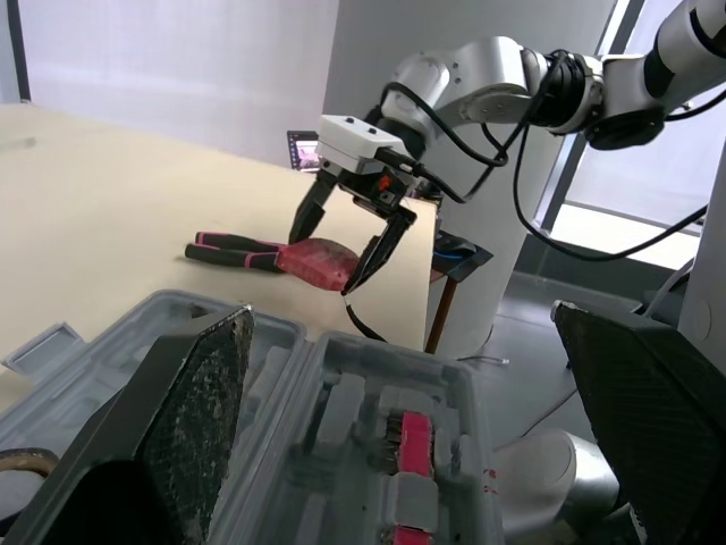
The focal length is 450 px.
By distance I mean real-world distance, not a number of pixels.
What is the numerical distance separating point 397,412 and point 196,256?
0.239 metres

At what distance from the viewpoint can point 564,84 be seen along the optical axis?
1.218ft

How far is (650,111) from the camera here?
1.155 feet

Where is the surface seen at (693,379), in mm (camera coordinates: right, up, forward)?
(47, -15, 65)

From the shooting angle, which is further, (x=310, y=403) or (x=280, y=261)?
(x=280, y=261)

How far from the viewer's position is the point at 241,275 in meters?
0.392

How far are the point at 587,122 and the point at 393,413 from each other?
0.306 m

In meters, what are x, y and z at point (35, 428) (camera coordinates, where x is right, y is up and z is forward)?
(-0.156, -0.073, 0.207)

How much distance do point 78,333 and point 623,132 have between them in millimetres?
441

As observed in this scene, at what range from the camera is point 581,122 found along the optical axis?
1.275 ft

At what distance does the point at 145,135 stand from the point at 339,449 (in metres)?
0.718

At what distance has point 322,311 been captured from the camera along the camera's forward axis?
0.365 m

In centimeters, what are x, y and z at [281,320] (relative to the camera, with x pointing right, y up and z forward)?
(-6.1, -3.3, 31.6)

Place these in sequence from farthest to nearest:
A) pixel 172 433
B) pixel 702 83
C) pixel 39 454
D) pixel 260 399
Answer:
pixel 702 83 → pixel 260 399 → pixel 39 454 → pixel 172 433

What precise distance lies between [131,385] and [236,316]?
0.100 feet

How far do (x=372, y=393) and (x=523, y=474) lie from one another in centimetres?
17.5

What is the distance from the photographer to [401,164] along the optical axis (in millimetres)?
313

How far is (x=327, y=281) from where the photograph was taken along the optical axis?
35.2 cm

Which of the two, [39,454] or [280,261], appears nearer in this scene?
[39,454]

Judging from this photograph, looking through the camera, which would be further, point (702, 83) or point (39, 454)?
point (702, 83)

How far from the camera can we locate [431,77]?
1.177 ft

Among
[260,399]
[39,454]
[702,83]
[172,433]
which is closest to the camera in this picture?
[172,433]

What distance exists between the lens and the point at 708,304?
0.684ft
